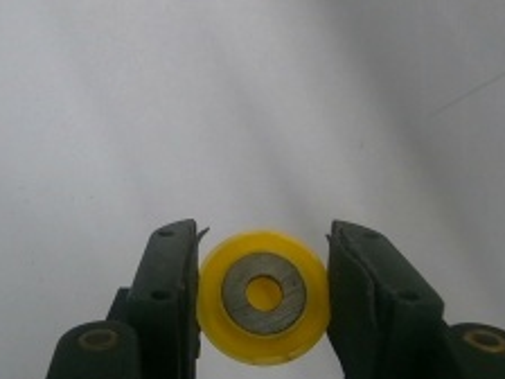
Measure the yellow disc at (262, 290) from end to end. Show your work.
True size ≈ 2.3 cm
Edge pixels: (262, 231), (262, 364)
Apparent size = 364 - 231 = 133 px
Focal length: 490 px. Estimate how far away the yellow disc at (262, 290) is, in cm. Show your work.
Depth = focal length * true size / apparent size = 490 * 2.3 / 133 = 8.5 cm
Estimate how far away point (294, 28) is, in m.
0.201
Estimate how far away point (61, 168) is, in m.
0.204
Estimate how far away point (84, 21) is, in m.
0.207
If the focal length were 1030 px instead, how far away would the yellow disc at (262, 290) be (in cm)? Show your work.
Depth = focal length * true size / apparent size = 1030 * 2.3 / 133 = 17.8 cm
